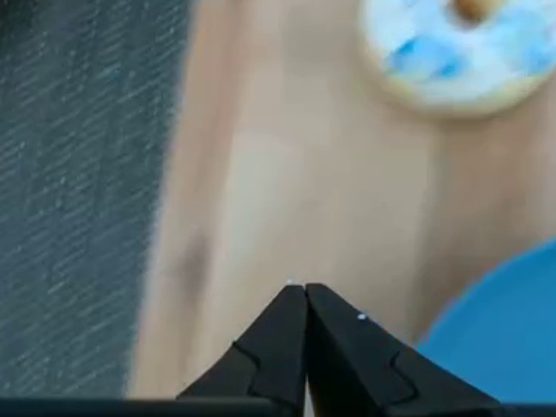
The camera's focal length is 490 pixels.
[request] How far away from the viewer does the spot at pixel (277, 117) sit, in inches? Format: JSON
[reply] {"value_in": 8.3}
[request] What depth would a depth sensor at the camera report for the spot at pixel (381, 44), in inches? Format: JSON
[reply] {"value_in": 7.5}
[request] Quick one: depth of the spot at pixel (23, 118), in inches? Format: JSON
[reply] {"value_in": 8.3}
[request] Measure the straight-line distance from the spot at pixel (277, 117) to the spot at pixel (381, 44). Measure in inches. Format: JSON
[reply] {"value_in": 2.0}
